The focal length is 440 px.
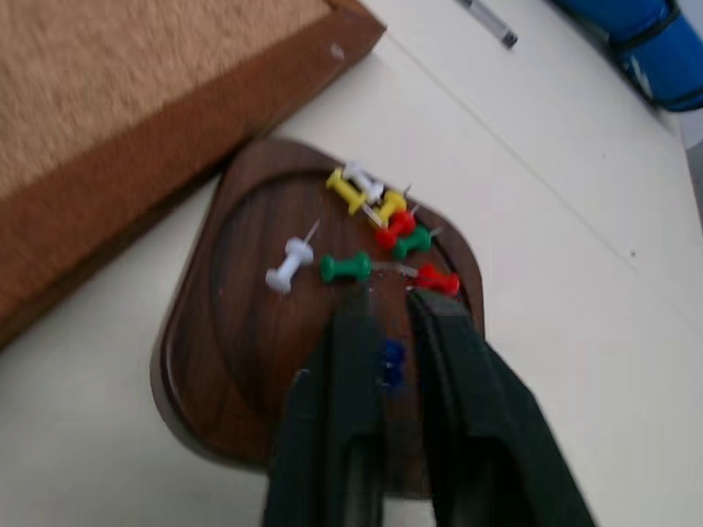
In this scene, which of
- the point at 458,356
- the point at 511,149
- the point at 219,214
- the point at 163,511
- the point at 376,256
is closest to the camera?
the point at 458,356

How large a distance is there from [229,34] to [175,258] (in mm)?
78

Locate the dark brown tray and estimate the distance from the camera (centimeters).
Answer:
[241,331], 11.1 centimeters

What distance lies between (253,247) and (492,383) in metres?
0.08

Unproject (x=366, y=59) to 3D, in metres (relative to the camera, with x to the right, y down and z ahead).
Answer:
(0.009, -0.093, 0.196)

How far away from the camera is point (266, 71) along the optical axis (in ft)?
0.46

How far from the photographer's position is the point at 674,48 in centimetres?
37.7

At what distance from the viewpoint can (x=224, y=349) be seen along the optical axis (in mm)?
106

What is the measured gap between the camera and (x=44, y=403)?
0.09 metres

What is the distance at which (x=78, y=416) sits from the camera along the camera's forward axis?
0.297 feet

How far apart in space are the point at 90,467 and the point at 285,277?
62 millimetres

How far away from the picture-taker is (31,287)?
0.08m

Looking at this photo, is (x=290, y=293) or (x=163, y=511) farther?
(x=290, y=293)

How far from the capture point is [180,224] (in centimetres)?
12.1

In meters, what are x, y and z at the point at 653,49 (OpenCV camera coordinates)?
(0.277, -0.193, 0.384)

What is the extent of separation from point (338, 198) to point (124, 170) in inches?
2.71

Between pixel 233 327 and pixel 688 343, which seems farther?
pixel 688 343

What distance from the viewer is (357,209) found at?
0.15m

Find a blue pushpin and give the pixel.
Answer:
(389, 361)
